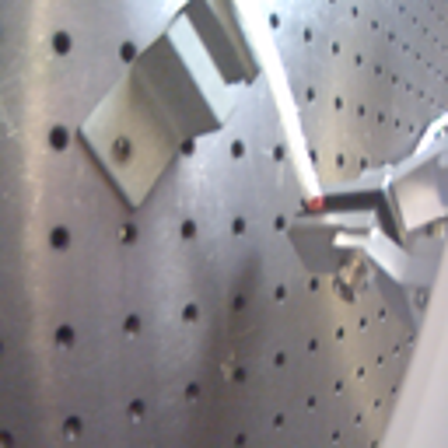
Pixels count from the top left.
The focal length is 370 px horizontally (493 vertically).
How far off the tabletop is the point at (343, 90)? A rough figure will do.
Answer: 0 millimeters.
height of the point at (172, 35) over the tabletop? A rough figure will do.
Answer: 28 millimeters.
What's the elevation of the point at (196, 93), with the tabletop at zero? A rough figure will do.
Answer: 25 millimeters.
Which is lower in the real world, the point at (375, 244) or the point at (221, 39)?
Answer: The point at (221, 39).
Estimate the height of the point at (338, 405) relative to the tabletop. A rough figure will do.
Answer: 0 millimeters.
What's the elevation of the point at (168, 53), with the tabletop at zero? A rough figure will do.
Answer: 23 millimeters.
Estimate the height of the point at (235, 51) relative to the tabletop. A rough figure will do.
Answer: 27 millimeters.
